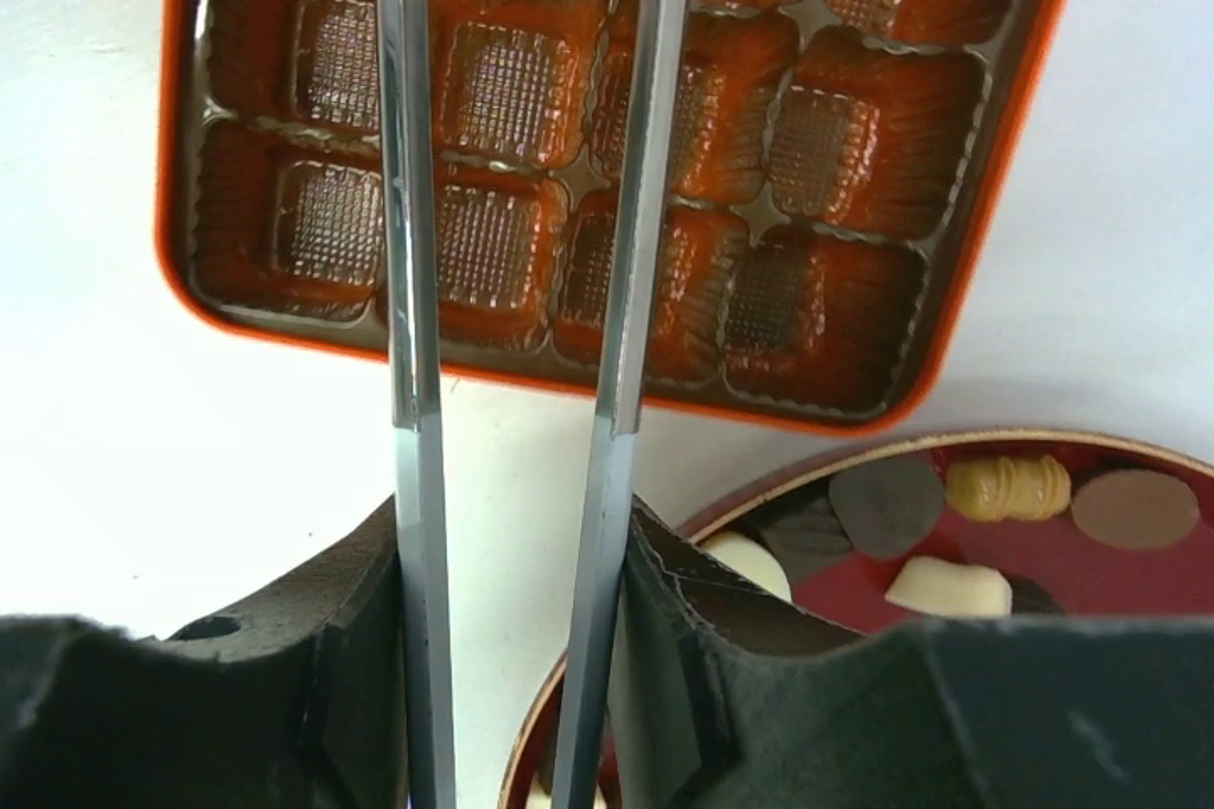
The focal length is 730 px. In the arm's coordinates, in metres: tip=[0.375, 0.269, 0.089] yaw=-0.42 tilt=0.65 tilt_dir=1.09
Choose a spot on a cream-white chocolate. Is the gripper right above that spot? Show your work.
Cream-white chocolate: pixel (938, 589)
Spot straight below the gripper: (504, 399)
Offset right in the picture ~ 0.135 m
Offset up in the picture ~ -0.058 m
Picture right, in the arm's axes = (cos(yaw), sin(yaw)) = (cos(-0.42), sin(-0.42)) = (0.913, -0.408)
Picture up, in the arm's axes = (-sin(yaw), cos(yaw)) = (0.408, 0.913)
Move = offset right * picture right + offset up * picture up = 0.135 * (0.913, -0.408) + (-0.058) * (0.408, 0.913) = (0.100, -0.108) m
New position = tip + move = (0.375, 0.269) + (0.100, -0.108) = (0.475, 0.161) m
Distance to move = sqrt(0.100**2 + (-0.108)**2) = 0.147 m
Lined up (within 0.02 m)? 0.147 >= 0.02, so no
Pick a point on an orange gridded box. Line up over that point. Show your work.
Orange gridded box: pixel (848, 108)
Spot straight below the gripper: (504, 399)
Offset right in the picture ~ 0.091 m
Offset up in the picture ~ 0.083 m
Picture right, in the arm's axes = (cos(yaw), sin(yaw)) = (cos(-0.42), sin(-0.42)) = (0.913, -0.408)
Picture up, in the arm's axes = (-sin(yaw), cos(yaw)) = (0.408, 0.913)
Move = offset right * picture right + offset up * picture up = 0.091 * (0.913, -0.408) + 0.083 * (0.408, 0.913) = (0.117, 0.039) m
New position = tip + move = (0.375, 0.269) + (0.117, 0.039) = (0.492, 0.308) m
Distance to move = sqrt(0.117**2 + 0.039**2) = 0.123 m
Lined up before the move (within 0.02 m)? 0.123 >= 0.02, so no
